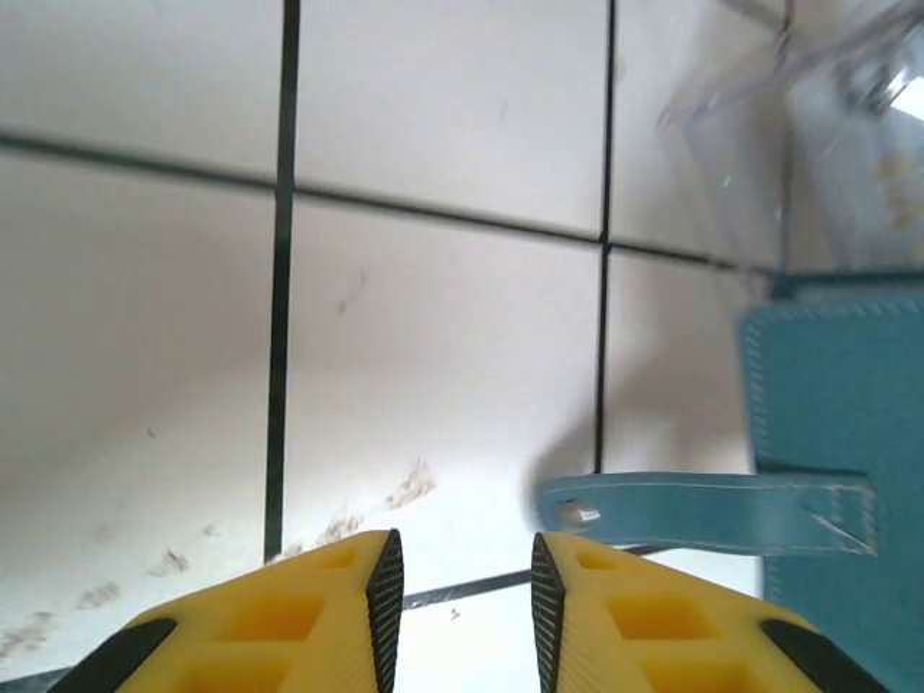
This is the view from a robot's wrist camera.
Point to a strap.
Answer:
(708,513)
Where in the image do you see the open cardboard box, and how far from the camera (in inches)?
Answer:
Can't see any open cardboard box.
